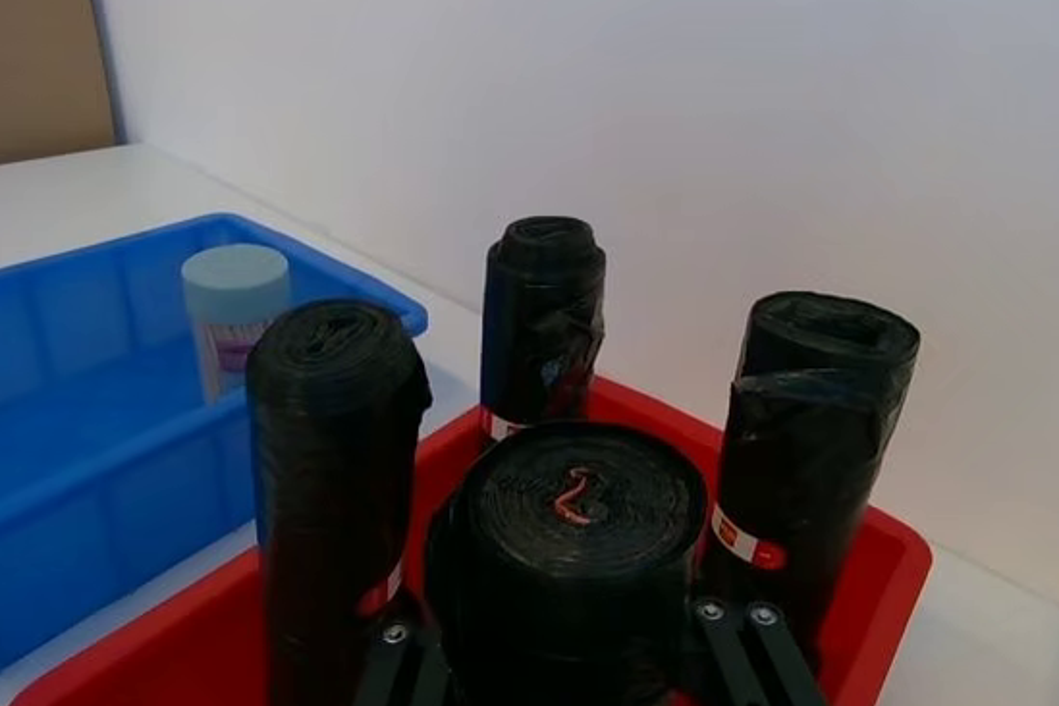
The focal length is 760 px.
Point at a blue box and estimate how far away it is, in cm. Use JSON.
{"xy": [93, 471], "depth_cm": 26.1}
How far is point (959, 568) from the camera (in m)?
0.360
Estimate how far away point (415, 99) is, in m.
0.488
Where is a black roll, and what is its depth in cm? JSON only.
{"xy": [338, 390], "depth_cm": 16.5}
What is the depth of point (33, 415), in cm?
37.9
